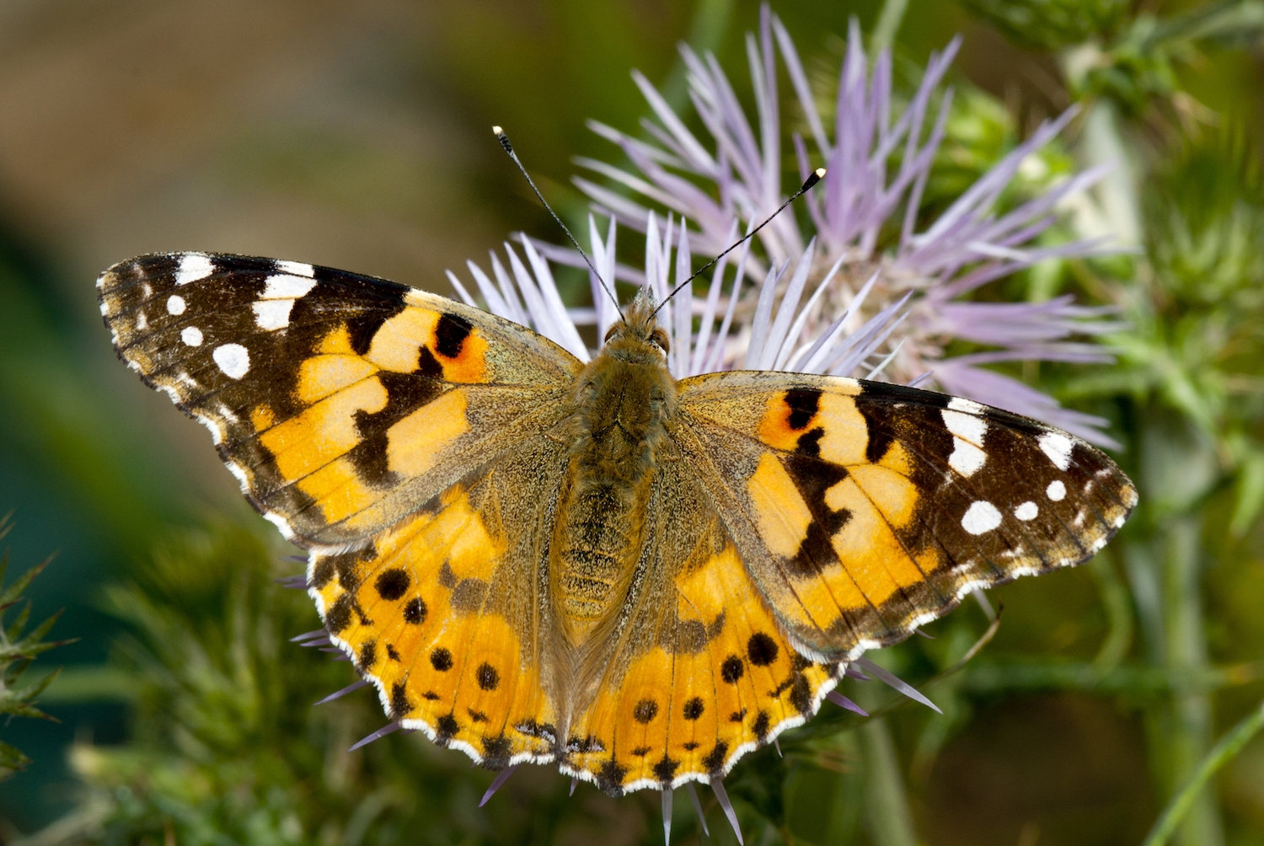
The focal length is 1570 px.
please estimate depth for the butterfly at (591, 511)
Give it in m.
Roughly 0.092 m from the viewpoint.
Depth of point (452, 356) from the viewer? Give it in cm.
Depth: 9.4 cm.
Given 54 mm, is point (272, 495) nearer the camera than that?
no
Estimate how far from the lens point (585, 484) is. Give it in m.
I'd say 0.094 m.
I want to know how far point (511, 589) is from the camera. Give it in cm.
Roughly 9.0 cm from the viewpoint.
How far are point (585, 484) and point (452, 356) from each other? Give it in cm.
I get 1.1 cm.
